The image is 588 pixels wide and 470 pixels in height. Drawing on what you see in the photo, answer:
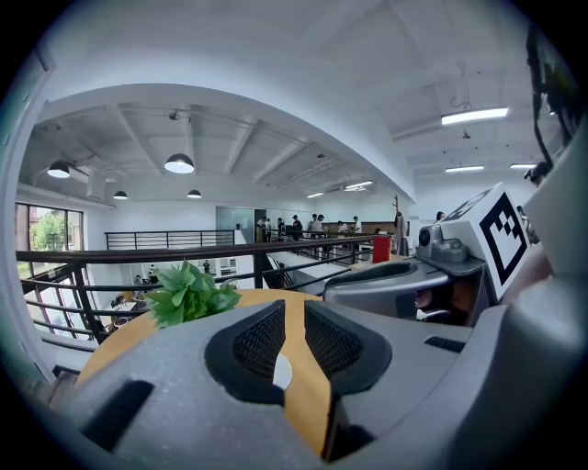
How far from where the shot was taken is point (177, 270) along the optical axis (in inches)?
10.57

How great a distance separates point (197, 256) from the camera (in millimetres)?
765

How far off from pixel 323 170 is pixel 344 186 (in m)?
1.319

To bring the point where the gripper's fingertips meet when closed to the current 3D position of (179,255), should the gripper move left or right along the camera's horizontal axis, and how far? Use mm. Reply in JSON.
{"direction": "left", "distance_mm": 689}

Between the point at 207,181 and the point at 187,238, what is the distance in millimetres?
2427

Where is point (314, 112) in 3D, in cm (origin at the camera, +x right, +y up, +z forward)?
(23.5, 132.7, 122.5)

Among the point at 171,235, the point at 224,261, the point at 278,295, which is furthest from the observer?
the point at 224,261

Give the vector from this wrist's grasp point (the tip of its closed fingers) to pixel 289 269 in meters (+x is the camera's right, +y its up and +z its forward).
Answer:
(-0.037, -0.262, 1.074)

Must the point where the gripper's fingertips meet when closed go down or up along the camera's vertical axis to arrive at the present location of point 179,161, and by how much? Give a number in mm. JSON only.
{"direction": "up", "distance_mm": 1208}

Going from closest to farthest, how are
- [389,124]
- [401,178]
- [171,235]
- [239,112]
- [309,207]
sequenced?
1. [239,112]
2. [389,124]
3. [401,178]
4. [171,235]
5. [309,207]

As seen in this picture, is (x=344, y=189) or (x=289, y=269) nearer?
(x=289, y=269)

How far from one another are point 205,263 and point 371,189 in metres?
7.415

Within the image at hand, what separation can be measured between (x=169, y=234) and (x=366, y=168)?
254.31 inches

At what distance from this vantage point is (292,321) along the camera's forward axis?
49.6cm

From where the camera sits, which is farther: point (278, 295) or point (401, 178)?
point (401, 178)

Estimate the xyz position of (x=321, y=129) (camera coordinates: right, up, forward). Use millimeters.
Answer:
(295, 1099, 1255)

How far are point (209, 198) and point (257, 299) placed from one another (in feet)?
18.938

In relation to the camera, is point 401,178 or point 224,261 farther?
point 224,261

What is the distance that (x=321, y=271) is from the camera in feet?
11.642

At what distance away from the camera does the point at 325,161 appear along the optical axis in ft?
14.268

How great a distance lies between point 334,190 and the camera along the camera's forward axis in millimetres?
5835

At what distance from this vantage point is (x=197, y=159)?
4.033 metres

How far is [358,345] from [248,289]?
821 mm

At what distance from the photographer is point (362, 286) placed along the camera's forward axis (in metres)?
0.093

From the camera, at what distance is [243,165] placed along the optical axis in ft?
16.044

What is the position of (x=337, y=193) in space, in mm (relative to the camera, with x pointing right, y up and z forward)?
(2104, 1905, 6263)

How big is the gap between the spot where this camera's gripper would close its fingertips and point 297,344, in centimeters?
40.1
